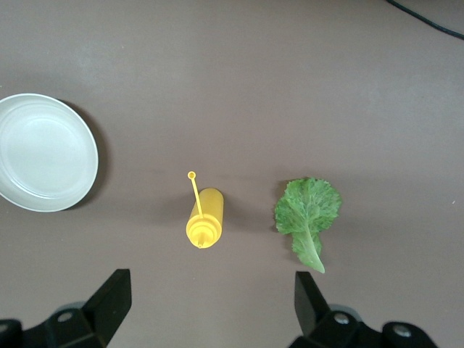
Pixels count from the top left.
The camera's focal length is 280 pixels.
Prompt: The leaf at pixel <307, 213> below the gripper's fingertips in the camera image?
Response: No

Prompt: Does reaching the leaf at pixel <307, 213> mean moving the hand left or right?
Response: Right

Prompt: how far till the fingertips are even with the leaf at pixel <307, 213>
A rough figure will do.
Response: 33 cm

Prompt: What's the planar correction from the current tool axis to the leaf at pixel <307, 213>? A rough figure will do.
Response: Right: 14 cm; down: 5 cm

